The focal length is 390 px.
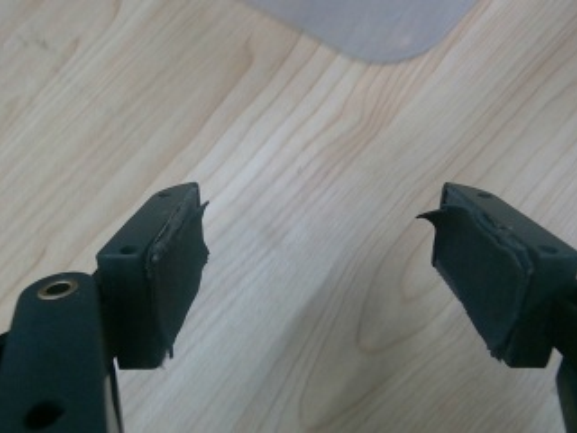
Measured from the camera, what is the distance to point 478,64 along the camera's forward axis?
0.154 meters

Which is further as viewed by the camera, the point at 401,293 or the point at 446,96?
the point at 446,96

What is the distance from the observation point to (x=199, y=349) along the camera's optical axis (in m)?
0.140

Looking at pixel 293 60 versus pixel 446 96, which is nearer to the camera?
pixel 446 96

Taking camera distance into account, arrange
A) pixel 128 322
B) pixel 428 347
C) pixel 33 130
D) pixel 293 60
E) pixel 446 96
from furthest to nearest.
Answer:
pixel 33 130 > pixel 293 60 > pixel 446 96 > pixel 428 347 > pixel 128 322

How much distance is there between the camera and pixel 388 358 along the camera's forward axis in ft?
0.407

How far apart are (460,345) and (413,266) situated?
2.8cm

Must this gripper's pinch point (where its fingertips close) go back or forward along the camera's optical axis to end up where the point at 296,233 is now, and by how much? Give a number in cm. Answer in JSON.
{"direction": "forward", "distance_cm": 3.5}

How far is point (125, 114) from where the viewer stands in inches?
7.51

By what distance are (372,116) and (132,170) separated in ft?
0.354

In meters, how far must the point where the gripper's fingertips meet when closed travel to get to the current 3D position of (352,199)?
0.038

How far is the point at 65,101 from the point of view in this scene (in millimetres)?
205

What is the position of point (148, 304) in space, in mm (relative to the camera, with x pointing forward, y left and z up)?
(75, 27, -17)

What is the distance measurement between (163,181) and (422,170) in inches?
4.23

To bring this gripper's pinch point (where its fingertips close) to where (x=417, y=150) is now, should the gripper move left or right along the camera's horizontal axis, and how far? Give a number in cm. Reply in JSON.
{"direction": "right", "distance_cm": 3.8}

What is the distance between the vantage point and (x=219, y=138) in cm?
17.2

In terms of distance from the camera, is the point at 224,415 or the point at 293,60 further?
the point at 293,60

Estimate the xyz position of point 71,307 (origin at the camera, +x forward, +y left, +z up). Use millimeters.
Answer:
(67, 37, -16)

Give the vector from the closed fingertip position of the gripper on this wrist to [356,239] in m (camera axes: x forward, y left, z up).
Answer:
(0.029, -0.013, -0.006)

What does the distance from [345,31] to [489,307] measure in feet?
0.461

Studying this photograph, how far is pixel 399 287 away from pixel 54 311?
0.101m

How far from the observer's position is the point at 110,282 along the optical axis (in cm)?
7.3

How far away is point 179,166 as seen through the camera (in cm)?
17.1

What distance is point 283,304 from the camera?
0.454 feet

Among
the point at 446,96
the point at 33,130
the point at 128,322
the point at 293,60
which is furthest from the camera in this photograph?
the point at 33,130

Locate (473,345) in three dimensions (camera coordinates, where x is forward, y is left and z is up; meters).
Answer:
(0.120, -0.057, -0.040)

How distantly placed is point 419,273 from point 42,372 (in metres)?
0.110
